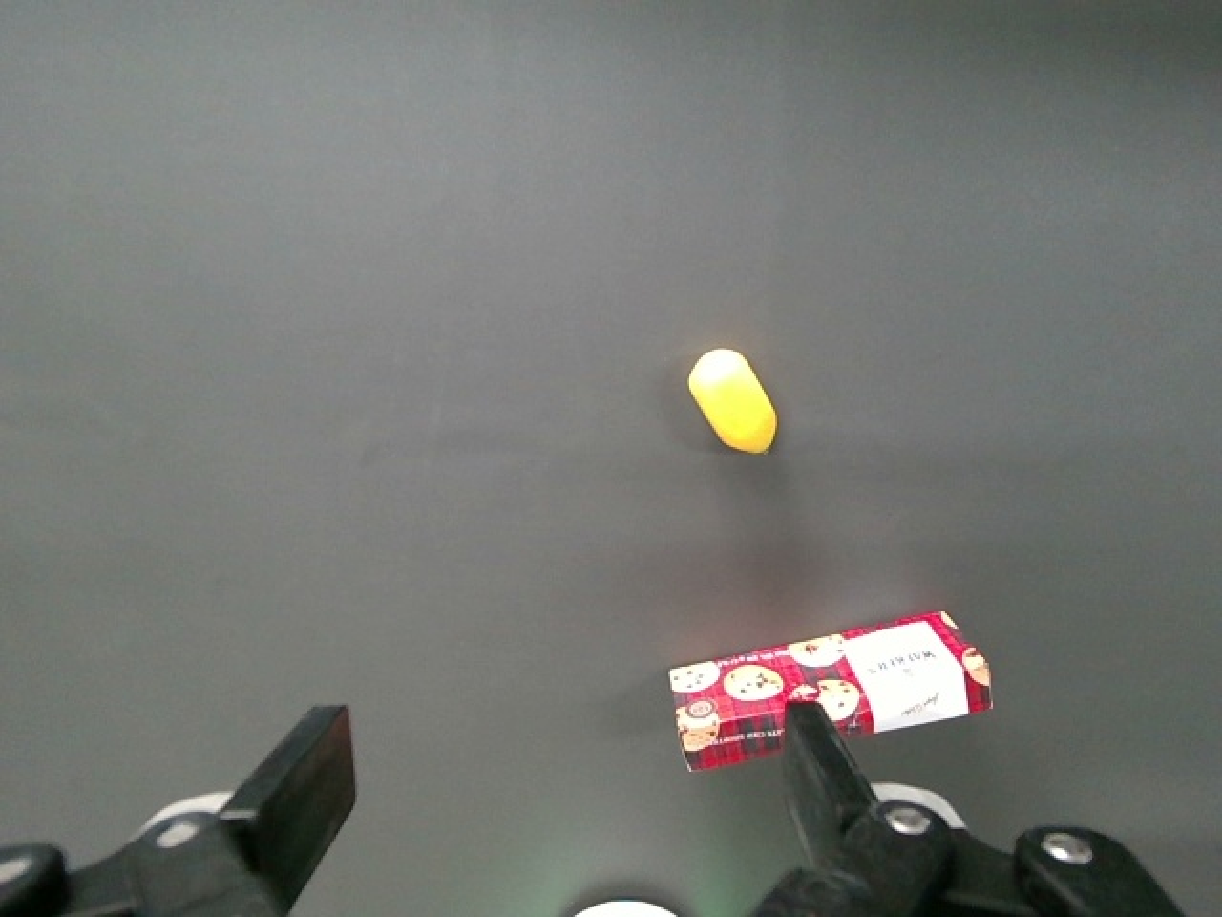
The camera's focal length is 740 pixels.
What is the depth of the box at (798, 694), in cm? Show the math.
Physical size ≈ 25.3 cm
Endpoints: (677, 720), (982, 656)
Size in the image = √((982 - 677)² + (720 - 656)²) = 312 px
Distance = focal length · physical size / size in the image = 740 · 25.3 / 312 = 60.0 cm
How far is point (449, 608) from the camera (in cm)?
62.3
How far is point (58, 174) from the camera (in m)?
0.546
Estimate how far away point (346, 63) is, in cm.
52.4
